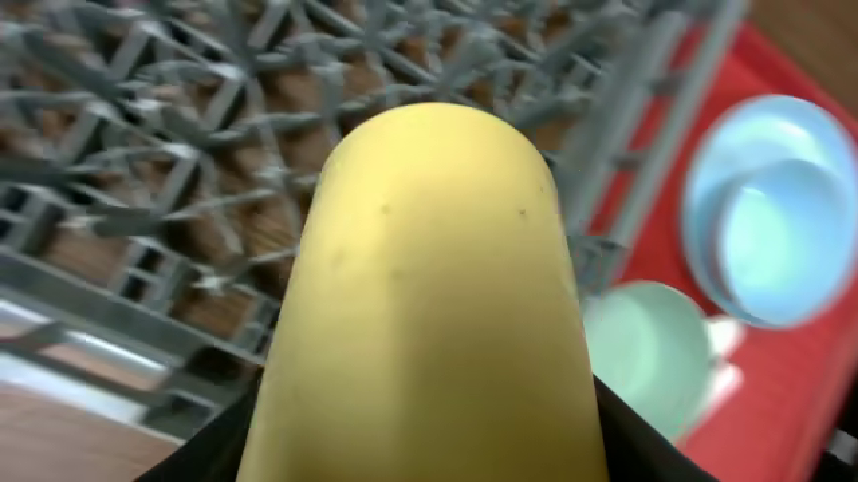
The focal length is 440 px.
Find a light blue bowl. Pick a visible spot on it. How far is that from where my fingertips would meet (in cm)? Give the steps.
Where the fingertips would meet: pixel (426, 395), depth ≈ 9.5 cm
Light blue bowl: pixel (782, 229), depth ≈ 36.3 cm
Ahead = object depth − fingertip depth = 36.3 − 9.5 = 26.8 cm
Right of the fingertips ≈ 29.7 cm
Down from the fingertips ≈ -4.4 cm
Distance = √(ahead² + right² + down²) = √(26.8² + 29.7² + (-4.4)²) = 40.2 cm
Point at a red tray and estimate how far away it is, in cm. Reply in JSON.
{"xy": [758, 443], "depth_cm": 37.4}
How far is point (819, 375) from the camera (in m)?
0.39
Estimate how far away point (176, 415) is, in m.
0.18
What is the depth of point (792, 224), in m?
0.36
